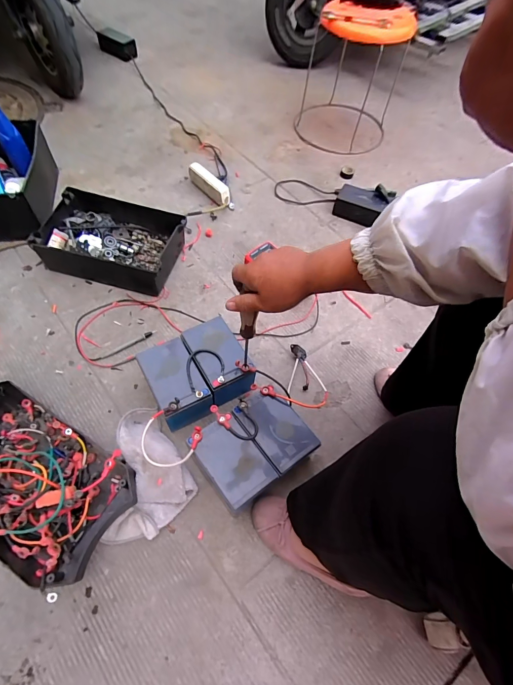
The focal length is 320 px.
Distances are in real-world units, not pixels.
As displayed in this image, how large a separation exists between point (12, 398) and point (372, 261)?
711 millimetres

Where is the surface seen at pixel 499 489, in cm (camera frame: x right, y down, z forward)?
(10.8, 6.8, 14.0)

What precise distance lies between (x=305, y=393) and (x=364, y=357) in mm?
184

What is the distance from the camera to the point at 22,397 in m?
0.636

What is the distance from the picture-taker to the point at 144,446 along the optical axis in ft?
1.780

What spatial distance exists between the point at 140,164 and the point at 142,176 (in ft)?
0.214

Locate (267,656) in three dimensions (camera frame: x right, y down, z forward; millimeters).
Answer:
(17, 505, 433)

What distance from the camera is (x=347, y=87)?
147.7cm

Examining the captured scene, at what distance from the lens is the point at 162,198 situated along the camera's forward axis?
1071mm

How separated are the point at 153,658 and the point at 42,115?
170.7 cm

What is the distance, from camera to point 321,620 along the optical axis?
47.0cm

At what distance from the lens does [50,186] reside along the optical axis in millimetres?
1014

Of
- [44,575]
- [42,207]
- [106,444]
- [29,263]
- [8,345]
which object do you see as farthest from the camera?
[42,207]

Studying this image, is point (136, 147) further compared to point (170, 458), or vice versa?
point (136, 147)

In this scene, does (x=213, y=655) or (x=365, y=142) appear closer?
(x=213, y=655)

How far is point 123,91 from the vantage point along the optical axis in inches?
55.18

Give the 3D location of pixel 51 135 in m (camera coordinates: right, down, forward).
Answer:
(-0.712, -0.683, 1.194)

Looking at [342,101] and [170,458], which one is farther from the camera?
[342,101]

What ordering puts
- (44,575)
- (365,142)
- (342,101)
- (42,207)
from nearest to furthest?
1. (44,575)
2. (42,207)
3. (365,142)
4. (342,101)

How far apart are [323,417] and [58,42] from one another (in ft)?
4.739

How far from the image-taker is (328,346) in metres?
0.795

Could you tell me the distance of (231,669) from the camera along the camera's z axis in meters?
0.421

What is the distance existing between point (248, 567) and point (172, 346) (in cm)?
44.4
